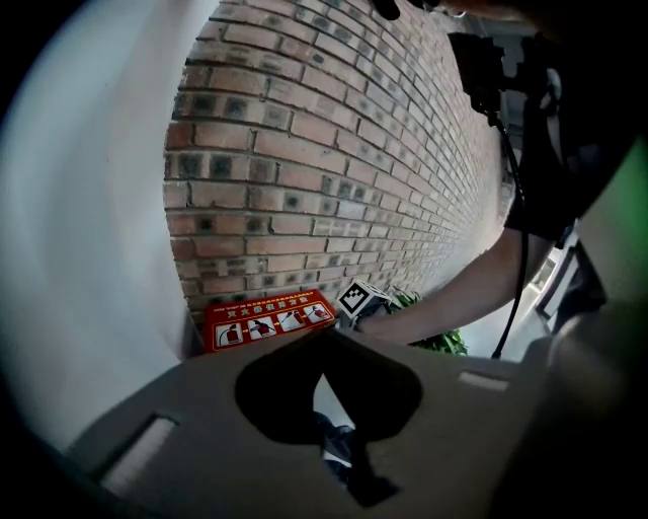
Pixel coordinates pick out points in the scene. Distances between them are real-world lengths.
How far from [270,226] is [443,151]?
88.8cm

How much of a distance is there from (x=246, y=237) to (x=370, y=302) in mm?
315

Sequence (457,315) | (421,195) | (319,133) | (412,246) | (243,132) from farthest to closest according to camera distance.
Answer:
(412,246), (421,195), (319,133), (243,132), (457,315)

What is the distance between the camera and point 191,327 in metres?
0.349

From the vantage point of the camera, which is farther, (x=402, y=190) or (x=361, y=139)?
(x=402, y=190)

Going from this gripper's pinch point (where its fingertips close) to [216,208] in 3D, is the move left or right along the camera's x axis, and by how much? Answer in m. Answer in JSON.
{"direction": "left", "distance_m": 0.238}

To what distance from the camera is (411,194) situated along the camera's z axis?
0.585 m

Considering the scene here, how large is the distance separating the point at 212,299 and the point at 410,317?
489 millimetres

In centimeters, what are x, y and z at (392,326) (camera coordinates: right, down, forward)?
(11.9, 12.4, 23.8)

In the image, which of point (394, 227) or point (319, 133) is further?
point (394, 227)

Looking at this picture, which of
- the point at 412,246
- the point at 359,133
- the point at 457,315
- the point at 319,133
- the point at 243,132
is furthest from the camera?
the point at 412,246

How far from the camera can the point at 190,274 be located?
311 millimetres

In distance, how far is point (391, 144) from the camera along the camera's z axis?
41.3 centimetres

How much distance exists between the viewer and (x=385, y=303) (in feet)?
0.969

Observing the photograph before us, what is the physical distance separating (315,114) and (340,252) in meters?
0.420

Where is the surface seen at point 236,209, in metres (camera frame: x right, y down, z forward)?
(-0.194, -0.103, 0.306)

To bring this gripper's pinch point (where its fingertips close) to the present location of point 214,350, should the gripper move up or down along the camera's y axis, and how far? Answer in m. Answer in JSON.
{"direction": "down", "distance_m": 0.163}

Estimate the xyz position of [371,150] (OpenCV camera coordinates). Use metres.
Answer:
(0.141, -0.313, 0.393)

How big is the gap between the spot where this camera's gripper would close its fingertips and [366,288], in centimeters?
19.6

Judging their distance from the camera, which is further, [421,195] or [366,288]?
[421,195]

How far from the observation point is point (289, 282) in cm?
48.9

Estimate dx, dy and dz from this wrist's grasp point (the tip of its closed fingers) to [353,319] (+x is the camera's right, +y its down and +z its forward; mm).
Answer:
(48, 65, 158)

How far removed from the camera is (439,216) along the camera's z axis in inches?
33.22

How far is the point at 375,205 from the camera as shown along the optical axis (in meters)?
0.511

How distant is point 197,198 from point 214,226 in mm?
71

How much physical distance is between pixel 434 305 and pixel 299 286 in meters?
0.411

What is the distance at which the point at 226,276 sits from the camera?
0.367m
